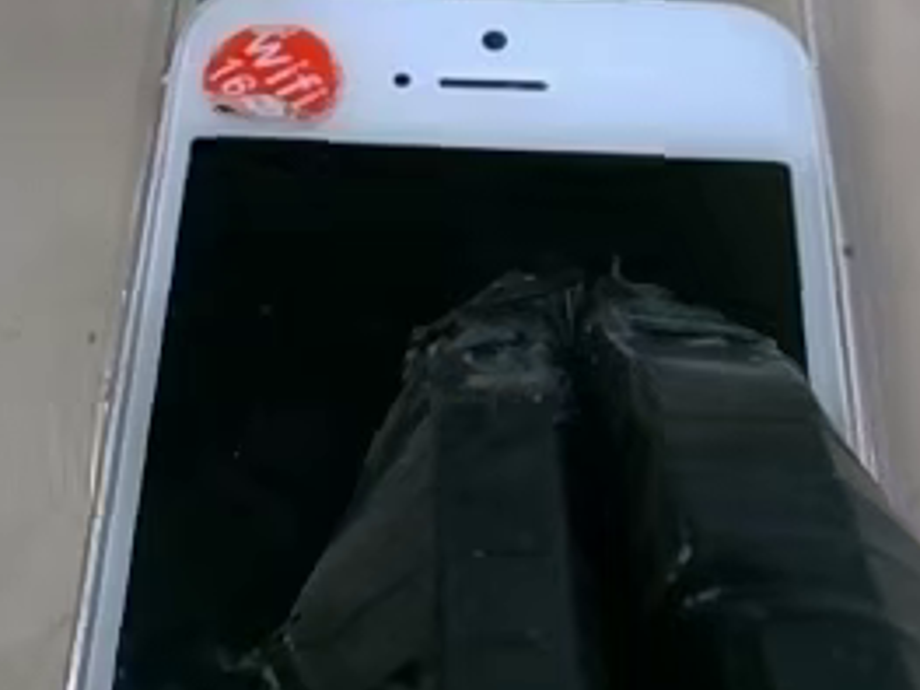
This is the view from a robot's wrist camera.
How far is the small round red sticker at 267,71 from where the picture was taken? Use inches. I'd estimate 4.7 inches.
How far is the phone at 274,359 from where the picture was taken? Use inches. I'd estimate 4.3 inches.
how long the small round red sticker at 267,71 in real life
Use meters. It comes to about 0.012 meters.
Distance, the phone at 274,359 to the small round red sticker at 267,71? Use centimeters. Looks like 2.6 centimeters.
